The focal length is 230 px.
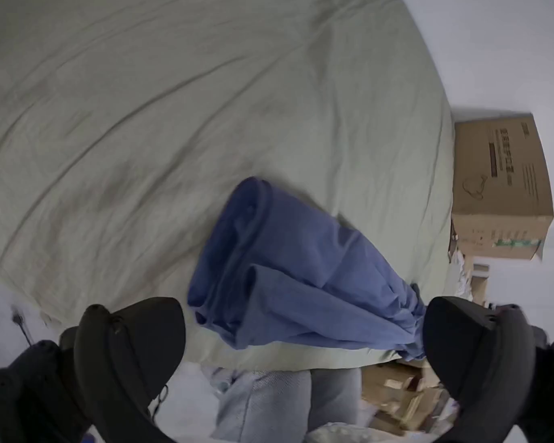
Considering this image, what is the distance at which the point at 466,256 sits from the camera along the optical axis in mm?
992

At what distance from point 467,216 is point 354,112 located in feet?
2.903

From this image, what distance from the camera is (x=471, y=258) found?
104.7cm

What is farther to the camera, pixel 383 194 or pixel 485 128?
pixel 485 128

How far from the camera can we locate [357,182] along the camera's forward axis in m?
0.282

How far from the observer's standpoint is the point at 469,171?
82.2 centimetres

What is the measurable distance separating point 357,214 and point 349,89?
0.166 metres

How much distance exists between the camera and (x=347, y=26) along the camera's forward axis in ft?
0.799

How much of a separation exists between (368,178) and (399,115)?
18.4cm

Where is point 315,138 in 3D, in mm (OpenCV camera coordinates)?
(40, -87, 228)

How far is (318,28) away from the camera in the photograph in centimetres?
20.9

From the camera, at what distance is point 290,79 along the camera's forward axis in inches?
7.83

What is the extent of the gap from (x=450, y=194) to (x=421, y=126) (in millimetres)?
499

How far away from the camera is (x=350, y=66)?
0.252 metres

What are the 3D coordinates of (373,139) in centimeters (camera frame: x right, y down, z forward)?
(13.9, -11.8, 29.9)

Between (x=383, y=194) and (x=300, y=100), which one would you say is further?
(x=383, y=194)

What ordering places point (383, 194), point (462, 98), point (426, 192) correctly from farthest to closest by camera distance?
point (462, 98) > point (426, 192) > point (383, 194)

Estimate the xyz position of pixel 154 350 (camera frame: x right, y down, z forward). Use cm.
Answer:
(-4.7, 5.0, 7.2)

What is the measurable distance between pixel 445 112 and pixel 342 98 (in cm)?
78.2

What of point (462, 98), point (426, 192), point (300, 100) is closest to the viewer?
point (300, 100)

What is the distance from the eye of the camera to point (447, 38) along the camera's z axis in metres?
0.569

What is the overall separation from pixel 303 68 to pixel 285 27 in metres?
0.052

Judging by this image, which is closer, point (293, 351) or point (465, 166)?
point (293, 351)
